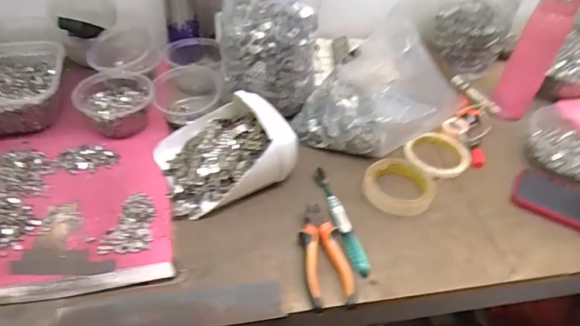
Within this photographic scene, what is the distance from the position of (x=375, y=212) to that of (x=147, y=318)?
0.324m

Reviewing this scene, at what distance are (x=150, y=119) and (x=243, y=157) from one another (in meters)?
0.167

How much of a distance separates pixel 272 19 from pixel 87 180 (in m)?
0.351

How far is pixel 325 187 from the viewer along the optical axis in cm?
65.4

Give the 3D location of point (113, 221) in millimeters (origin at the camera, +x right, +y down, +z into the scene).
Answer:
(-229, 76, 568)

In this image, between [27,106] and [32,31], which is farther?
[32,31]

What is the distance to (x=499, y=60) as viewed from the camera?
2.960 ft

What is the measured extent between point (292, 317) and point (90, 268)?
0.803 feet

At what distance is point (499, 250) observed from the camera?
1.957ft

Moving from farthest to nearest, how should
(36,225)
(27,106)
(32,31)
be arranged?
(32,31) → (27,106) → (36,225)

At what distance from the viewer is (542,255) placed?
591 millimetres

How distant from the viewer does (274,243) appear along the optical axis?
57.7 cm

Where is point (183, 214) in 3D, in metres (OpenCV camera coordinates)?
(-0.143, 0.069, 0.592)

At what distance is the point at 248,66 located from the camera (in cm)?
65.9

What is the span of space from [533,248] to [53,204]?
0.639 metres

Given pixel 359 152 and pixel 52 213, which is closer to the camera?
pixel 52 213

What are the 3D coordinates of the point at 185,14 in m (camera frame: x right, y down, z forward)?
(-0.196, -0.278, 0.840)

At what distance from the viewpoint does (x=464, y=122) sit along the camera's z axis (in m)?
0.759

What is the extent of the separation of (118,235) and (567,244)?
0.586 m

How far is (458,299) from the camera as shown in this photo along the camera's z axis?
1.838 ft

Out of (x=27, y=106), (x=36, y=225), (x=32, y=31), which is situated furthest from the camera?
(x=32, y=31)

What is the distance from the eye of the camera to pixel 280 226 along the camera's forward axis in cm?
59.5

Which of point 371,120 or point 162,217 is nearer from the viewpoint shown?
point 162,217
